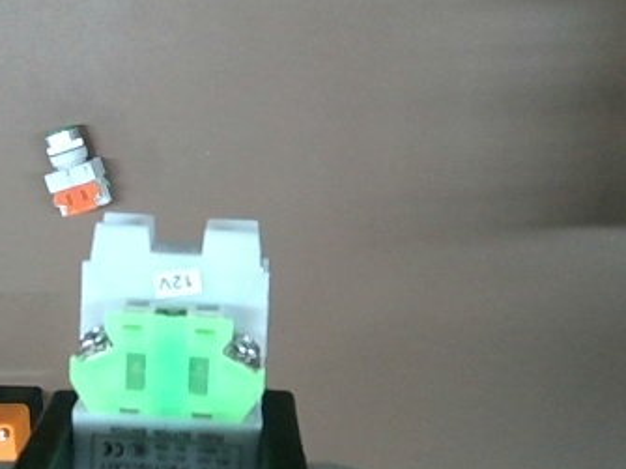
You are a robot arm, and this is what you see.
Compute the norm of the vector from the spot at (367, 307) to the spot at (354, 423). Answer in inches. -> Roughly 3.8 inches
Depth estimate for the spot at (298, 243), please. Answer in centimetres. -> Roughly 54.8 centimetres
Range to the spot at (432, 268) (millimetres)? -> Roughly 556 millimetres
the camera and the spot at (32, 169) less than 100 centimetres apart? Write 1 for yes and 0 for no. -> 1
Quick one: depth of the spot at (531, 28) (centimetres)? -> Roughly 51.3 centimetres
